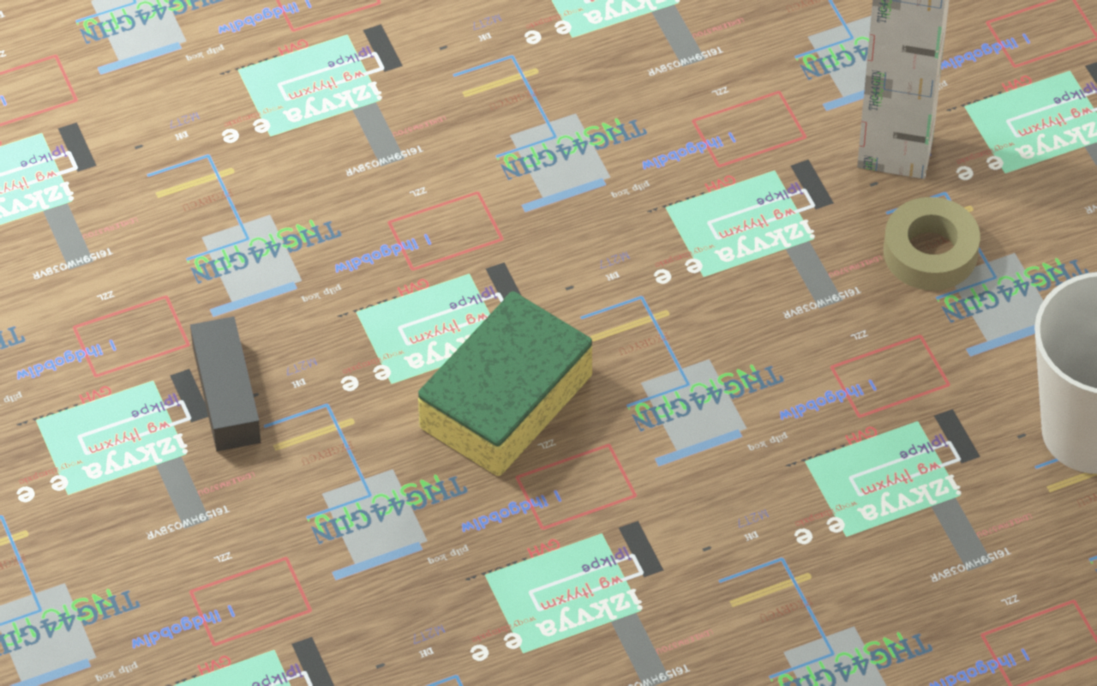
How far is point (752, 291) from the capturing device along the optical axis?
276.2 centimetres

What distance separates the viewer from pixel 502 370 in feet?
8.792

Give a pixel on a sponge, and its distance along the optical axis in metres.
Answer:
(505, 383), 2.674 metres

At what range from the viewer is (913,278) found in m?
2.757

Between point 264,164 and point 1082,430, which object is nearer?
point 1082,430

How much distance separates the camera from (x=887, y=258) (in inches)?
109.02

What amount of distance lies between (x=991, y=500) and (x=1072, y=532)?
0.054 meters

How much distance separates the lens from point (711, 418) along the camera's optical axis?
2.706 meters

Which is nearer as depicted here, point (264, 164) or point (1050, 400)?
point (1050, 400)

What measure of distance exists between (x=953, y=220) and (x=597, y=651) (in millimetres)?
383

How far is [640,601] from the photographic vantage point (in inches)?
103.47

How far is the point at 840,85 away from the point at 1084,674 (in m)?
0.468

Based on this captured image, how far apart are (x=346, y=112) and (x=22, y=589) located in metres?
0.411

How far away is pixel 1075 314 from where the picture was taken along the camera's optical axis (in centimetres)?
265.9

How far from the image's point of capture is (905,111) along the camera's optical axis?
2763mm

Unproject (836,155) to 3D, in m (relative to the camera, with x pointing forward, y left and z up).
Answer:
(2.826, -0.187, 0.121)

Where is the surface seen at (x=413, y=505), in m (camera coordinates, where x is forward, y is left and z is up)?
(2.668, 0.083, -0.099)
